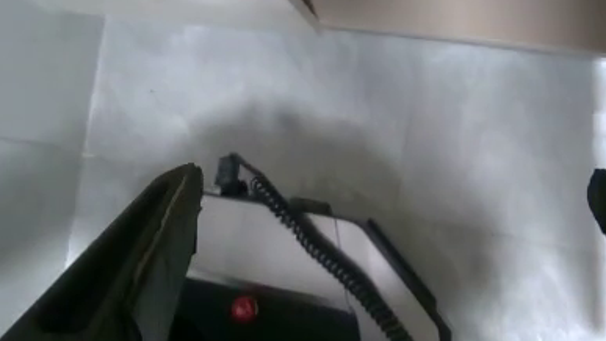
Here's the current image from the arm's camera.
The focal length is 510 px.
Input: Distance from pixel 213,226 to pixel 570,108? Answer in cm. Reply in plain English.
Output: The real-world distance between pixel 570,108 and pixel 213,226 is approximately 53.4 cm.
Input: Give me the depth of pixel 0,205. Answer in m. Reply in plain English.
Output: From the lens, pixel 0,205 is about 0.837 m away.
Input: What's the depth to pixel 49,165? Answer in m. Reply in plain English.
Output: Pixel 49,165 appears at a camera distance of 0.912 m.
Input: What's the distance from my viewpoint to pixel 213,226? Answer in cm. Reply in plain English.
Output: In this image, the depth of pixel 213,226 is roughly 60.5 cm.
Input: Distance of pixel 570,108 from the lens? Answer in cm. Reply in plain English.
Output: The depth of pixel 570,108 is 72.3 cm.
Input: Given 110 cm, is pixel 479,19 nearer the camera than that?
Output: Yes
